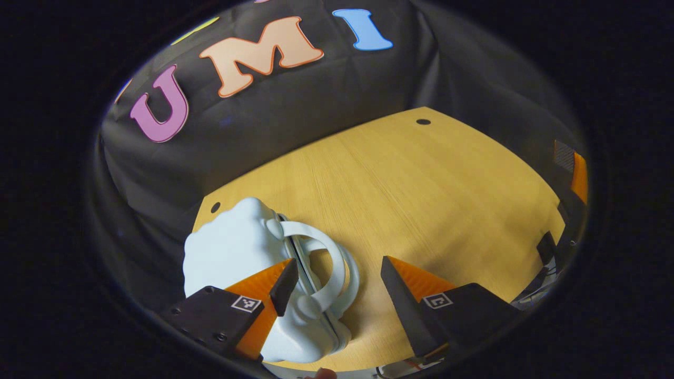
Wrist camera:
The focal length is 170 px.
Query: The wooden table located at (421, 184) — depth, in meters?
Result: 0.339 meters
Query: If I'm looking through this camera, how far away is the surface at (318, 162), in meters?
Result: 0.499 meters
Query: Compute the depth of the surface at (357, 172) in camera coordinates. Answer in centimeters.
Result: 42.2 centimeters
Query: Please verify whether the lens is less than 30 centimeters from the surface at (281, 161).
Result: no
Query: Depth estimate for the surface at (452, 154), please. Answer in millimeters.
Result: 372 millimeters
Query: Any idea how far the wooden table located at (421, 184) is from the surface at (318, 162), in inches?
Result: 11.9 inches
